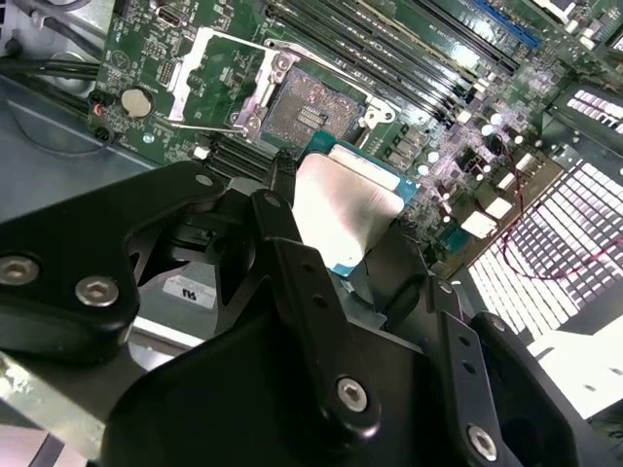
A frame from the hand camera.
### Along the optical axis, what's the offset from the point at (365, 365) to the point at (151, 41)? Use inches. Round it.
7 in more distance.

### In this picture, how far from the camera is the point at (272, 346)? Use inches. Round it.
About 3 in.

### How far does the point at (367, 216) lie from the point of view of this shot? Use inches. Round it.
Roughly 6 in.

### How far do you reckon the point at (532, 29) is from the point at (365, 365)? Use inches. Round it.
Roughly 9 in in a straight line.

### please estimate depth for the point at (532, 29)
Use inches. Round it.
Close to 9 in.

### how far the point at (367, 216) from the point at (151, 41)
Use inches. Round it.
I get 8 in.

